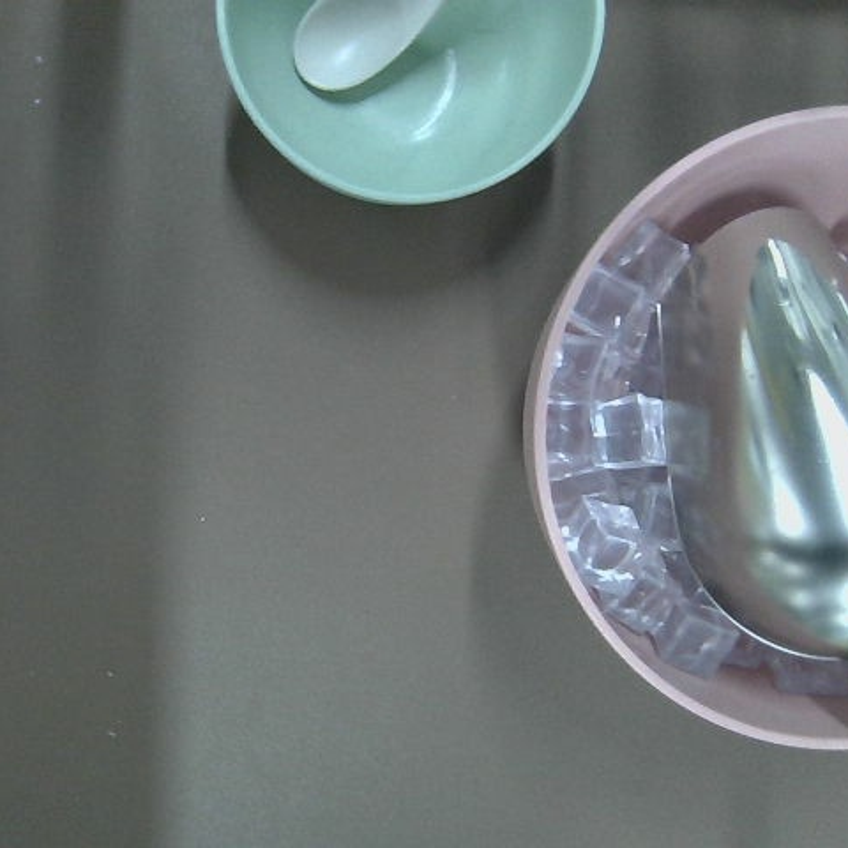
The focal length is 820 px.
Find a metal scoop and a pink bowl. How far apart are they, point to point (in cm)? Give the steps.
Metal scoop: pixel (769, 313), depth ≈ 26.5 cm
Pink bowl: pixel (808, 159), depth ≈ 27.2 cm
Gap in the image plane ≈ 5.5 cm
Depth gap = 27.2 - 26.5 = 0.7 cm
Total distance = sqrt(gap in the image plane^2 + depth gap^2) = sqrt(5.5^2 + 0.7^2) = 5.5 cm
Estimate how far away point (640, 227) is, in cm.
28.2
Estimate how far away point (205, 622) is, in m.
0.341
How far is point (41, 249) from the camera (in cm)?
33.5
